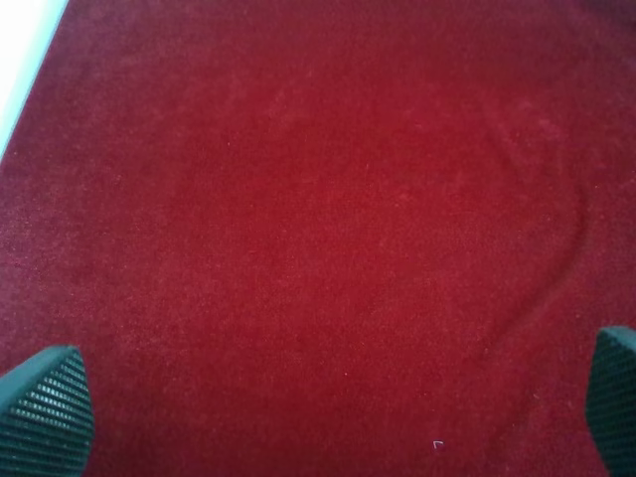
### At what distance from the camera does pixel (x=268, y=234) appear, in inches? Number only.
16.7

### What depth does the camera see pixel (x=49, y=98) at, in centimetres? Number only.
49.8

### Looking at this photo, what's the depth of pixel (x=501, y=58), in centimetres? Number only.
52.1

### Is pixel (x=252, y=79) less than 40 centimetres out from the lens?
no

